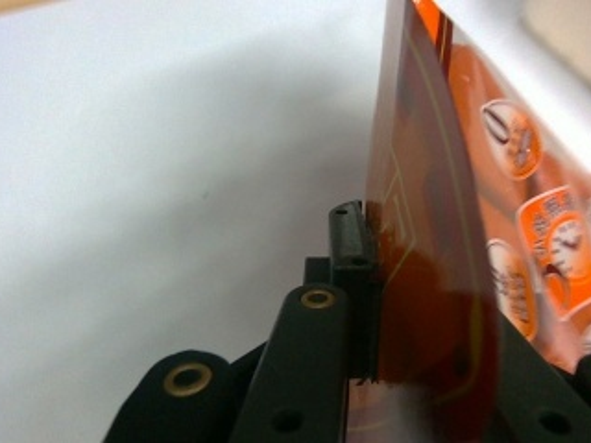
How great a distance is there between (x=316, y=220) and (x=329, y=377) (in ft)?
0.49

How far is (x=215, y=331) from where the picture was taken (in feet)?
0.58

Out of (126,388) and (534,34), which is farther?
(534,34)

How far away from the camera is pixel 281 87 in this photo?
9.40 inches

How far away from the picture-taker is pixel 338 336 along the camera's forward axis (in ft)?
0.21

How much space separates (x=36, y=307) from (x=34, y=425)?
4.5cm

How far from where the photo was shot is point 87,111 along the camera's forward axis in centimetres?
21.5

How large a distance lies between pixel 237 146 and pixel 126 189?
59mm

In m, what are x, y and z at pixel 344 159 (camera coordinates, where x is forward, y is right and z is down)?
(0.223, 0.028, -0.035)

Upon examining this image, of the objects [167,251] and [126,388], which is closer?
[126,388]

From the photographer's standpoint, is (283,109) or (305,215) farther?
(283,109)

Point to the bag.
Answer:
(453, 229)

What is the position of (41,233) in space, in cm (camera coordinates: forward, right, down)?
(18.5, -11.1, 0.5)

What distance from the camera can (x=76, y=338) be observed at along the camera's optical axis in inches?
6.66

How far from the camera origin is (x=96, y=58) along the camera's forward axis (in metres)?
0.23

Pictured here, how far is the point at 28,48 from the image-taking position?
0.745 ft

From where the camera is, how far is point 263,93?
235 mm

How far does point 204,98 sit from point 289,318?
187 millimetres
